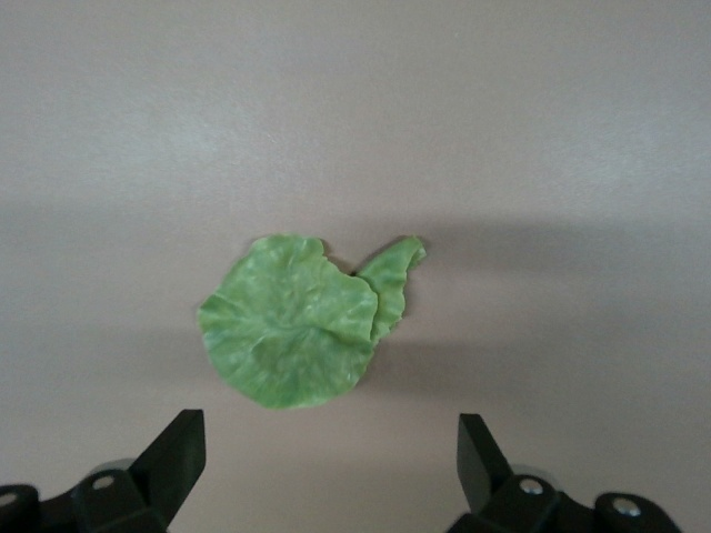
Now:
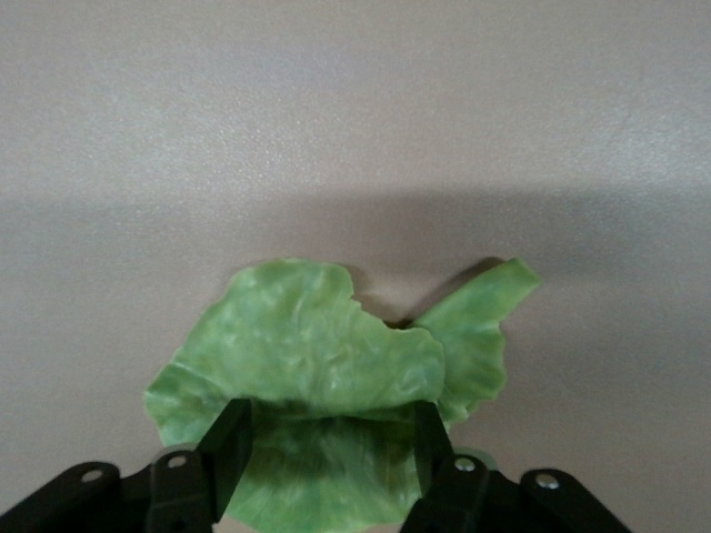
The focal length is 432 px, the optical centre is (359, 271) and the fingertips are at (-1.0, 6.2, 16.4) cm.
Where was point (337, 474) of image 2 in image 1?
[309, 364]
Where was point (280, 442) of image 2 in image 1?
[277, 343]
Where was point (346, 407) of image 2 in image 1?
[316, 322]
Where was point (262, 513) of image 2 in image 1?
[263, 387]
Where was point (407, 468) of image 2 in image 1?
[352, 360]
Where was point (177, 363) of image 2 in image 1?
[217, 294]
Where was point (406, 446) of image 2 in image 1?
[351, 347]
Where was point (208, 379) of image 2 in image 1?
[235, 304]
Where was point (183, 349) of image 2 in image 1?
[221, 285]
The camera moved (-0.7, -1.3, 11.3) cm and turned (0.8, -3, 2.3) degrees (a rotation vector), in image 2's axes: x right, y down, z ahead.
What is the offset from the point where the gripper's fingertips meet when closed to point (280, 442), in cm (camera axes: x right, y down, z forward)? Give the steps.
Same point in image 1: (277, 343)
Lens distortion: small
Corrected for the turn = (277, 343) rotated by (-0.8, 3, -2.3) degrees = (303, 351)
Parallax in y = 351 - 442 = -91 px
Pixels from centre = 351 - 271 = 80 px
Depth = (focal length * move down - pixels from centre * move ahead) / parallax = (432 * (-1.3) - 80 * 11.3) / (-91) = (-561.6 - 904) / (-91) = -1465.6 / (-91) = 16.1 cm
Right of the camera = (x - centre x) * depth / focal length = (280 - 359) * 16.1 / 432 = -2.9 cm
Down from the camera = (y - centre y) * depth / focal length = (442 - 271) * 16.1 / 432 = 6.4 cm
From the fingertips = (right, down, depth) - fingertips = (-2.9, 6.4, 16.1) - (-1.0, 6.2, 16.4) = (-1.9, 0.2, -0.3) cm
Between the fingers? yes
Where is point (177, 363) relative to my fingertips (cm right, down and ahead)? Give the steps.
Same point in image 1: (217, 294)
Lens distortion: small
Corrected for the turn = (217, 294) rotated by (-0.8, 3, -2.3) degrees = (243, 305)
Parallax in x = 243 - 177 = 66 px
Pixels from centre = 243 - 359 = -116 px
Depth = (focal length * move right - pixels from centre * move ahead) / parallax = (432 * (-0.7) - (-116) * 11.3) / 66 = (-302.4 - (-1310.8)) / 66 = 1008.4 / 66 = 15.3 cm
Right of the camera = (x - centre x) * depth / focal length = (177 - 359) * 15.3 / 432 = -6.4 cm
Down from the camera = (y - centre y) * depth / focal length = (363 - 271) * 15.3 / 432 = 3.3 cm
From the fingertips = (right, down, depth) - fingertips = (-6.4, 3.3, 15.3) - (-1.0, 6.2, 16.4) = (-5.4, -2.9, -1.1) cm
Between the fingers? no
